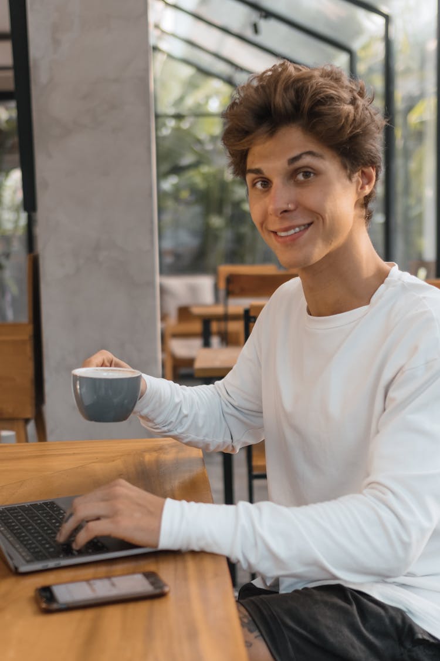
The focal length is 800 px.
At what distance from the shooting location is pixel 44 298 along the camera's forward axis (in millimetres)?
2510

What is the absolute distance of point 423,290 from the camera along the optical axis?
3.76 feet

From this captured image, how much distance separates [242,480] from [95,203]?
1.87 meters

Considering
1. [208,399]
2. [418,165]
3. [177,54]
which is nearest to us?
[208,399]

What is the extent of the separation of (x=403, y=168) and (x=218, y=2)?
214 cm

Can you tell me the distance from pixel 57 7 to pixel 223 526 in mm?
2000

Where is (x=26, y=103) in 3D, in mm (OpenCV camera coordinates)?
(-598, -699, 2463)

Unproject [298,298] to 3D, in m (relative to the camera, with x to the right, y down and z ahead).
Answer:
(0.14, -0.05, 1.37)

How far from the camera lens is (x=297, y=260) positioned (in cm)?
119

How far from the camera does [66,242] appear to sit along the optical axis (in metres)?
2.49

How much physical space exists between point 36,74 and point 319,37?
4.39m

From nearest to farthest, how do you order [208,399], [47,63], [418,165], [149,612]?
[149,612], [208,399], [47,63], [418,165]

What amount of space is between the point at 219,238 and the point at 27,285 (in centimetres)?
569

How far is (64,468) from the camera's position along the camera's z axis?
1281mm

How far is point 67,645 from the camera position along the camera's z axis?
27.0 inches

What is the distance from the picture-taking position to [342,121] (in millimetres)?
1146

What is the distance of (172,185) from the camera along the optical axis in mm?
8078

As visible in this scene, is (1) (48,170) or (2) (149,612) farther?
(1) (48,170)

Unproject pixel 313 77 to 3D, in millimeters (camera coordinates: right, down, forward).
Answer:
(138, -372, 1176)

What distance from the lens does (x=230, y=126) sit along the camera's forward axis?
125cm

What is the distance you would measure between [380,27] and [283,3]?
0.81 m

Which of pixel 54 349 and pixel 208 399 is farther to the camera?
pixel 54 349
